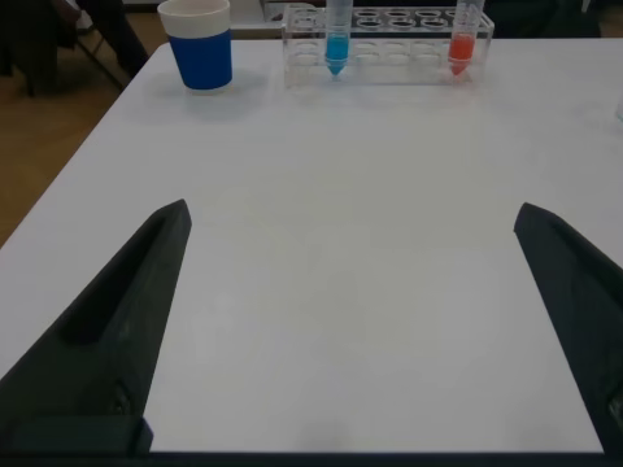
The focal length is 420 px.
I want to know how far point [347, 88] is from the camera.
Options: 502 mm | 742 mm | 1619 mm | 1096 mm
502 mm
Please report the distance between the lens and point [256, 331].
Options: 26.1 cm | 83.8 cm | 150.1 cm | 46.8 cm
26.1 cm
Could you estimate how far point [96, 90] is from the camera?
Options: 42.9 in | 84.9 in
84.9 in
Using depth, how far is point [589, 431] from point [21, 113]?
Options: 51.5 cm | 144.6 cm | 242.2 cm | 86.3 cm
242.2 cm
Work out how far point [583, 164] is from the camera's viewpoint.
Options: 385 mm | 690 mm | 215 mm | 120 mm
385 mm
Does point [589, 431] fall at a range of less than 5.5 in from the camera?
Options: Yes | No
No
